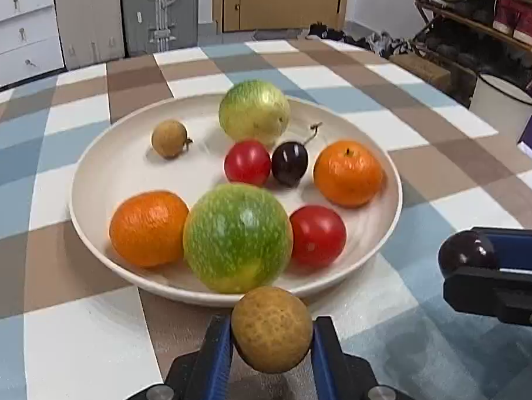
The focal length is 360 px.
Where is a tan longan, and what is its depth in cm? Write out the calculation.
Location: (271, 329)
Edge pixels: (271, 286), (271, 374)
Apparent span = 374 - 286 = 88 px
True span ≈ 3.0 cm
Depth = focal length * true span / apparent span = 360 * 3.0 / 88 = 12.3 cm
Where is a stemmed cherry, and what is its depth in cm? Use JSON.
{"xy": [289, 163], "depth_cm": 27.1}
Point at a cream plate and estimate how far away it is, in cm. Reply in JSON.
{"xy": [94, 216], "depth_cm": 22.8}
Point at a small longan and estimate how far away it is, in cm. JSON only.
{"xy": [168, 138], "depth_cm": 28.8}
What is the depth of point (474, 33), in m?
1.61
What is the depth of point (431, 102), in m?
0.46
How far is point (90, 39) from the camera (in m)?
1.64
